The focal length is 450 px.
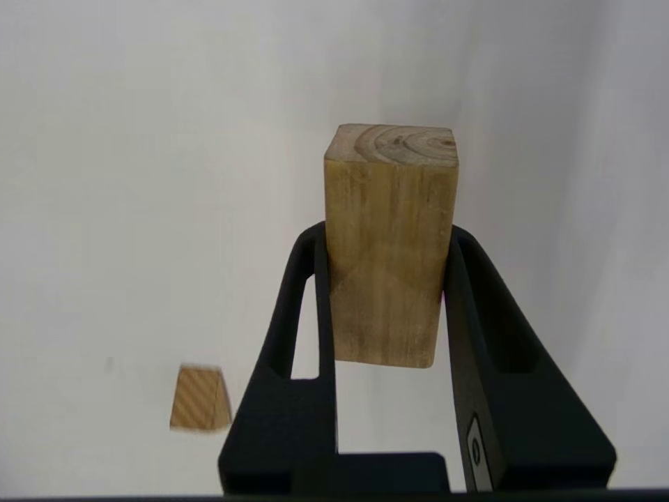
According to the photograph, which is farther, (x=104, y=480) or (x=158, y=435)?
(x=104, y=480)

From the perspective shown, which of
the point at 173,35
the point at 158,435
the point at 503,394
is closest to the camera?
the point at 503,394

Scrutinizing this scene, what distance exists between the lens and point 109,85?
0.184 metres

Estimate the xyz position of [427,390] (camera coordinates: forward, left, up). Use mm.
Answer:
(236, -50, -74)

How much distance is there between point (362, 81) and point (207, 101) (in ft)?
0.204

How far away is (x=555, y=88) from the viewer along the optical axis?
0.155 m

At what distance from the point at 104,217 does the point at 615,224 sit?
0.740 feet

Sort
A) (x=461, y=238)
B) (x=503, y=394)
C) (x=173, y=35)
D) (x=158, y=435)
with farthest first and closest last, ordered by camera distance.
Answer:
(x=158, y=435)
(x=173, y=35)
(x=461, y=238)
(x=503, y=394)

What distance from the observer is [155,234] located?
21.7 cm

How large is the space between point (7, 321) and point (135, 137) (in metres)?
0.155

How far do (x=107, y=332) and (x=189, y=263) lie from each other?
0.077 metres

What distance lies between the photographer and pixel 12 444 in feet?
1.093

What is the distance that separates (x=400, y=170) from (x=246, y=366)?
0.186 metres

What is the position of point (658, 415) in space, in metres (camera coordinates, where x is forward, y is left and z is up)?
(0.218, -0.165, -0.084)

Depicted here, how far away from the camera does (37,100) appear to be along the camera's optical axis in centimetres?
19.3

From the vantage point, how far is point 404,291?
0.364 feet

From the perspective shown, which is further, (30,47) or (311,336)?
(311,336)

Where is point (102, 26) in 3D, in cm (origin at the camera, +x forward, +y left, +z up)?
(17.3, 8.7, 8.5)

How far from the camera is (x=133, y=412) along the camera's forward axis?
0.290 m

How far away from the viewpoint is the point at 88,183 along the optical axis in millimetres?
209

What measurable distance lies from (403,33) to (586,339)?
0.518 ft

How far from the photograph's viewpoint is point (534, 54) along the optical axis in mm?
151

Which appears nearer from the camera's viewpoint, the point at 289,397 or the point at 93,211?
the point at 289,397
